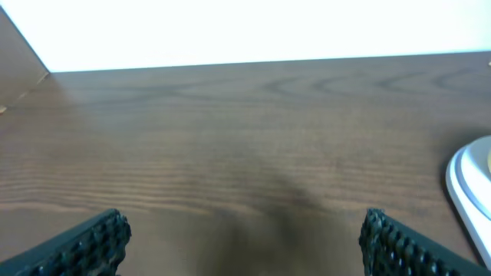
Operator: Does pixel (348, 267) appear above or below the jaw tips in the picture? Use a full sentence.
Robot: Pixel (348, 267) appears below the jaw tips in the picture.
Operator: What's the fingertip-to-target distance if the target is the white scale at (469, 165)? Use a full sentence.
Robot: The gap from the gripper tips to the white scale at (469, 165) is around 28.9cm.
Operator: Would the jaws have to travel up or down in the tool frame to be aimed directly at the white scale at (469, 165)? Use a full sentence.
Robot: In gripper coordinates, pointing straight at the white scale at (469, 165) requires the gripper to move down.
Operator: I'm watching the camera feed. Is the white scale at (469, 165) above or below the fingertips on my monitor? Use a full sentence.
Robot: In the 2D image, the white scale at (469, 165) is above the fingertips.
